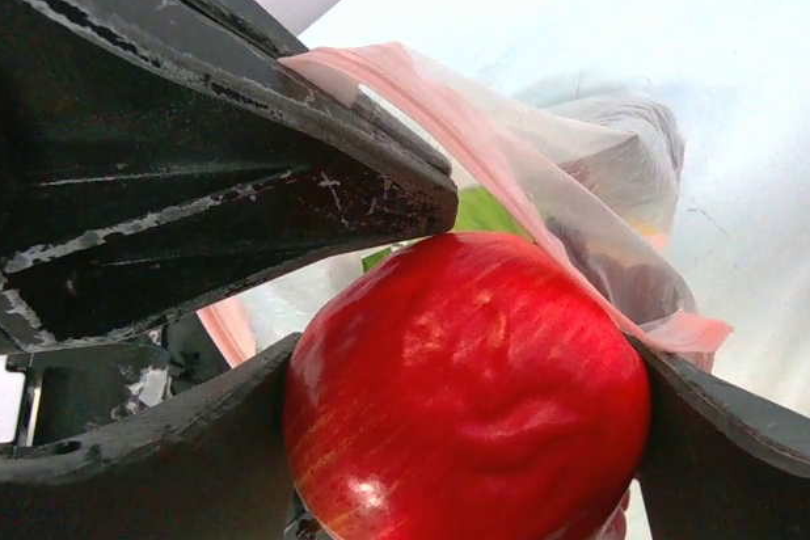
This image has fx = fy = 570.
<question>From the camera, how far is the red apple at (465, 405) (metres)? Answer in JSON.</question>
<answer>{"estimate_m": 0.097}</answer>
